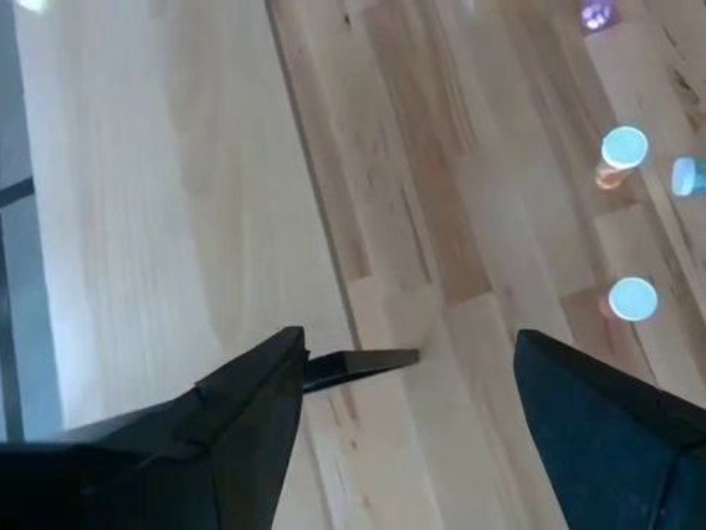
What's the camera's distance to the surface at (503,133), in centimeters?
about 38.6 centimeters
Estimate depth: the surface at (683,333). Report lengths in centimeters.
about 32.1 centimeters
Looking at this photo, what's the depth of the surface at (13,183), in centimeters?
about 182.7 centimeters
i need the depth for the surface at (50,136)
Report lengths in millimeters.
about 342 millimeters
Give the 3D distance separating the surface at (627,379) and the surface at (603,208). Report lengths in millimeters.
about 316 millimeters
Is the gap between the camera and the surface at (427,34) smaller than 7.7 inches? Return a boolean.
false
